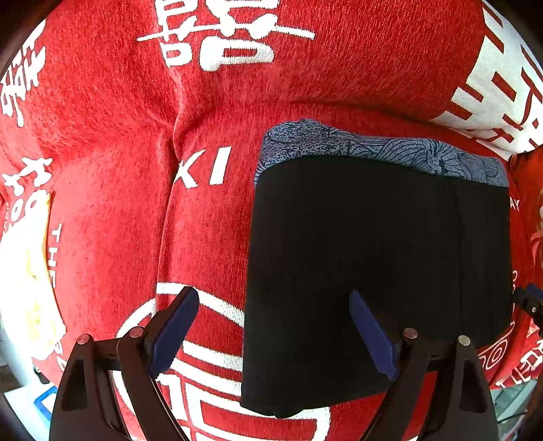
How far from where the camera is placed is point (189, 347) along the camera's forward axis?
181 mm

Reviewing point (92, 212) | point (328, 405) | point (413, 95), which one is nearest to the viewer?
point (328, 405)

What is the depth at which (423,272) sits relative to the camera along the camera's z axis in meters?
0.116

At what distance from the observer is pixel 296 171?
0.131 m

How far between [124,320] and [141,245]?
9.5 centimetres

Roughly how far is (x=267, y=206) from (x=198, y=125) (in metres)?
0.174

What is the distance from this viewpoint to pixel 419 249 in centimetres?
11.9

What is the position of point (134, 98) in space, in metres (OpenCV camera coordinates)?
(-0.158, -0.155, 0.176)

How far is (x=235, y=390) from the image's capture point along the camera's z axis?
159 millimetres

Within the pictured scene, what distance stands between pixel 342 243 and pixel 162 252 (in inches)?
7.54

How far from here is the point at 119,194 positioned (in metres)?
0.227

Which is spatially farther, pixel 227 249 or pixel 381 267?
pixel 227 249

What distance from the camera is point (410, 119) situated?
20.1 cm

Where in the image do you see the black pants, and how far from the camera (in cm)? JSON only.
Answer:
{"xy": [380, 271], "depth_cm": 11.6}

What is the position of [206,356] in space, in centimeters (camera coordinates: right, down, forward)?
(-6.1, 12.5, 17.4)

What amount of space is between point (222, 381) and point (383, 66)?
341mm

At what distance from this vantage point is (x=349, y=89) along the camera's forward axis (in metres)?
0.172

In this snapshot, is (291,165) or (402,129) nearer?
(291,165)
